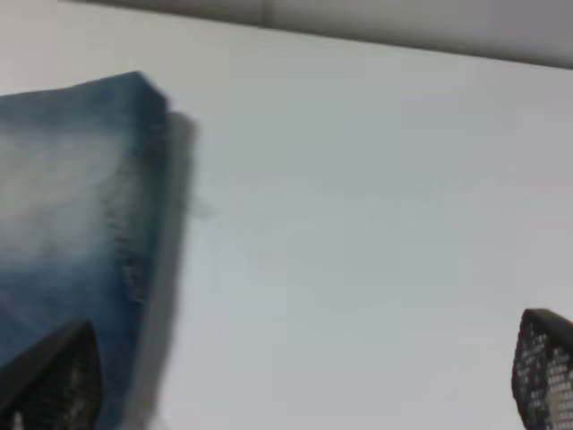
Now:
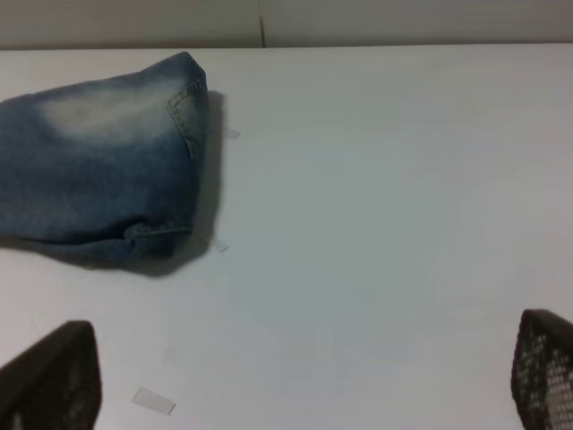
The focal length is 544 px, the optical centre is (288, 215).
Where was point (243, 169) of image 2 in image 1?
[210, 292]
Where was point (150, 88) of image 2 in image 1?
[76, 148]
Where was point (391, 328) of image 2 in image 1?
out of view
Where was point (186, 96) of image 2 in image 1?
[131, 176]
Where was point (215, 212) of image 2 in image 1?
[162, 374]
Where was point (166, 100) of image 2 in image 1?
[97, 184]
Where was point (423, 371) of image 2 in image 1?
out of view
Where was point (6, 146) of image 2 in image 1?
out of view
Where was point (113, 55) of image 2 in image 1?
[31, 21]
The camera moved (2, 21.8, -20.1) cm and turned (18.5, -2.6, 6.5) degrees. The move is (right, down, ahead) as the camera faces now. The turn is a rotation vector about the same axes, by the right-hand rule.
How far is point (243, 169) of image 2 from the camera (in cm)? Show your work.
Same point in image 1: (210, 292)
Lens distortion: small
Corrected for the turn = (210, 292) rotated by (-18.5, 2.6, -6.5) degrees = (249, 494)
Disparity in y = 494 − 169 = 325 px
Pixels from centre = 494 − 215 = 279 px
Depth = (focal length × move down − pixels from centre × move ahead) / disparity = (544 × 21.8 − 279 × (-20.1)) / 325 = (11859.2 − (-5607.9)) / 325 = 17467.1 / 325 = 53.7 cm
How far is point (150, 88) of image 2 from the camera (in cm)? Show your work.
Same point in image 1: (76, 148)
Lens distortion: small
Corrected for the turn = (76, 148) rotated by (-18.5, 2.6, -6.5) degrees = (104, 348)
Disparity in y = 348 − 88 = 260 px
Pixels from centre = 348 − 215 = 133 px
Depth = (focal length × move down − pixels from centre × move ahead) / disparity = (544 × 21.8 − 133 × (-20.1)) / 260 = (11859.2 − (-2673.3)) / 260 = 14532.5 / 260 = 55.9 cm
